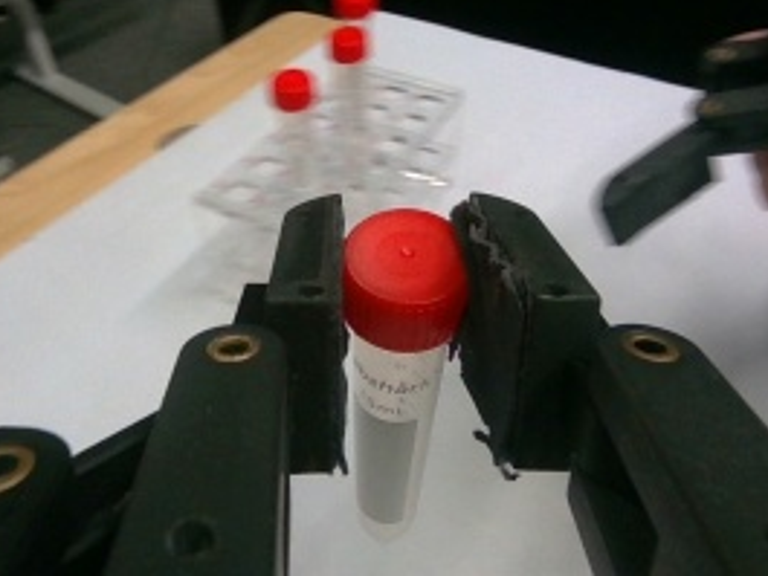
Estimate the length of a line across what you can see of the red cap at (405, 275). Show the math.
Real span ~ 2.2 cm
Endpoints: (405, 209), (405, 351)
Span in the image = 351 - 209 = 142 px
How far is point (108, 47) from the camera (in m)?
1.933
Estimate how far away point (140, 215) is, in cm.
41.2
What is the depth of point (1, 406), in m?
0.308
